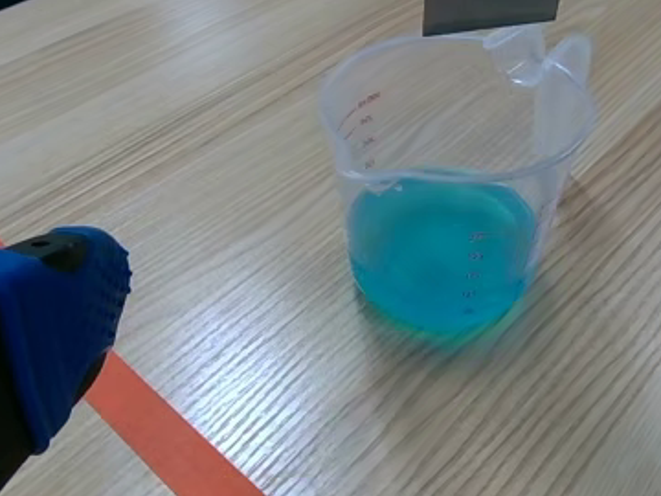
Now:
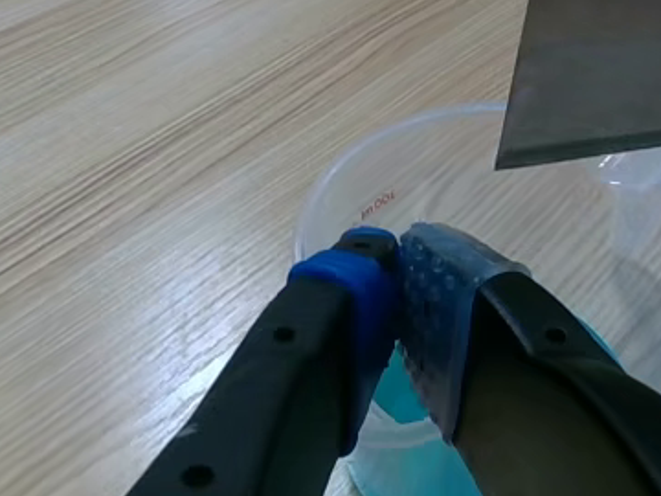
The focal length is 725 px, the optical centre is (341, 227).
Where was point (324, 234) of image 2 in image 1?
[336, 103]
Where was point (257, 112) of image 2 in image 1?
[284, 81]
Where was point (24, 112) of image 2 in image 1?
[109, 84]
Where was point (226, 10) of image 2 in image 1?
[257, 13]
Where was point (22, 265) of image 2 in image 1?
[119, 177]
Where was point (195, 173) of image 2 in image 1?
[240, 120]
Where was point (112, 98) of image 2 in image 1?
[174, 73]
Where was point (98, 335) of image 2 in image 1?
[177, 216]
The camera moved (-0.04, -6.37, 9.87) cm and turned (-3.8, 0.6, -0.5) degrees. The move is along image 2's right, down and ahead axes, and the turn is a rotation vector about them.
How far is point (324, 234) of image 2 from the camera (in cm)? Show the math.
Match in image 1: (336, 103)
Lens distortion: small
Without the rotation = (336, 103) rotated by (3.8, -0.6, 0.5) degrees = (330, 53)
Shift in y = 53 - 234 = -181 px
Pixels from centre = 53 - 227 = -174 px
Depth = (focal length * move down - pixels from centre * move ahead) / shift = (725 * (-6.37) - (-174) * 9.87) / (-181) = (-4618.25 - (-1717.38)) / (-181) = -2900.87 / (-181) = 16.0 cm
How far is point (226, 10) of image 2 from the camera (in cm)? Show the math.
Match in image 1: (257, 13)
Lens distortion: small
Without the rotation = (257, 13) rotated by (3.8, -0.6, 0.5) degrees = (249, -41)
Shift in y = -41 - 10 = -51 px
Pixels from centre = -41 - 227 = -268 px
Depth = (focal length * move down - pixels from centre * move ahead) / shift = (725 * (-6.37) - (-268) * 9.87) / (-51) = (-4618.25 - (-2645.16)) / (-51) = -1973.09 / (-51) = 38.7 cm
